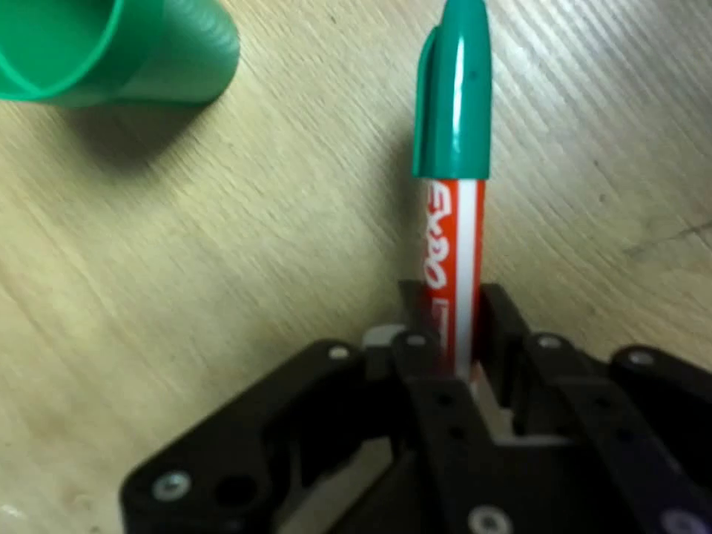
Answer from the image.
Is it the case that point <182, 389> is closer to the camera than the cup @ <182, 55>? No
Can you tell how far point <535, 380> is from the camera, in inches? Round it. It's 5 inches away.
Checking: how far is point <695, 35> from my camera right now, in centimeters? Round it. It's 22 centimeters away.
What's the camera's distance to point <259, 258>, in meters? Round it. It's 0.27 meters away.
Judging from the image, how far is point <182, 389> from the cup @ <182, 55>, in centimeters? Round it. 17 centimeters
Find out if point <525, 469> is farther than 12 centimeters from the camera No
